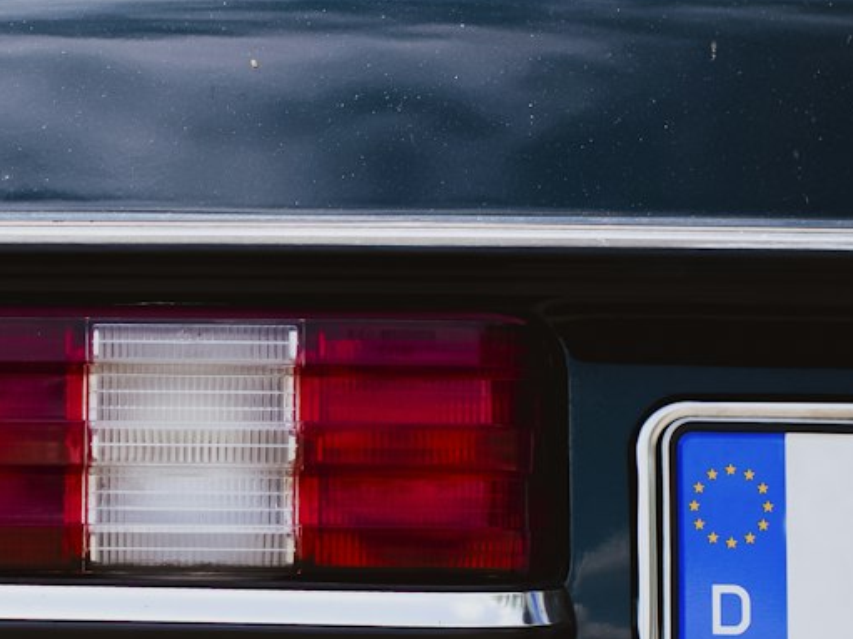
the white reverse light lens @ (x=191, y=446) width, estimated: 0.09 metres
